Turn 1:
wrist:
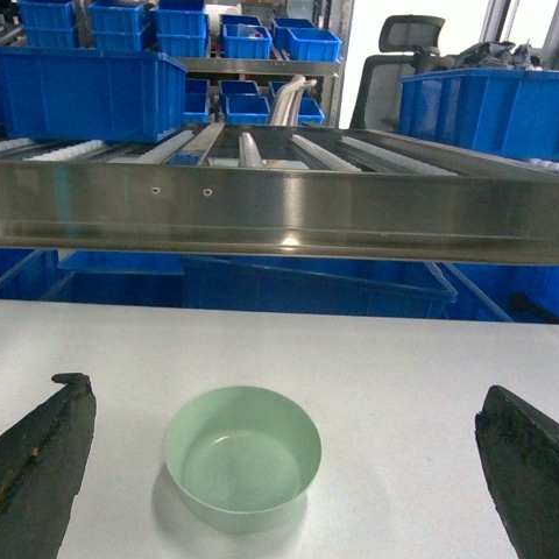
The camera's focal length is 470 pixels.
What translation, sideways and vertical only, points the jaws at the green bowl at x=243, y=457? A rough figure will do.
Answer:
Adjust 1 cm to the left and 25 cm down.
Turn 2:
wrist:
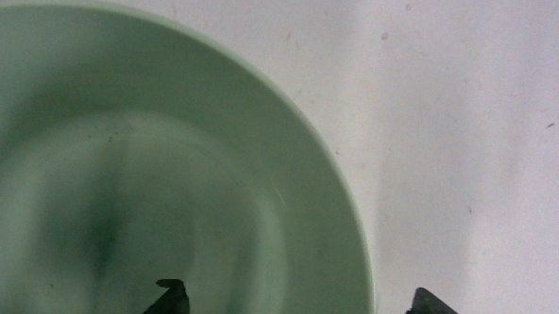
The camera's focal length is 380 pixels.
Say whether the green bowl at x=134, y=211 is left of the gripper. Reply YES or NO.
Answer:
YES.
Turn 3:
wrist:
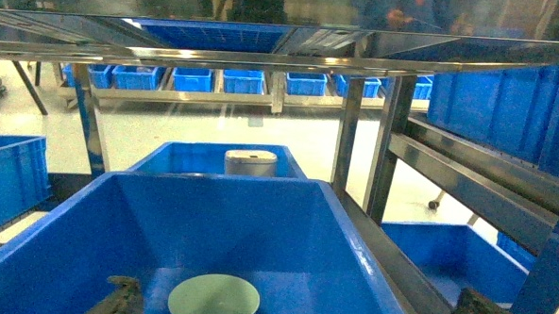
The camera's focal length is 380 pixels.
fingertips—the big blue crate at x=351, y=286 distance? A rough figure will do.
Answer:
Distance is 30 cm.
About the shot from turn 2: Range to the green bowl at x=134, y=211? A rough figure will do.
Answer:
That's 12 cm.
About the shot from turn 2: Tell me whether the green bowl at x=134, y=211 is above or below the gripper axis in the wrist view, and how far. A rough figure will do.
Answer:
Go 1 cm up.
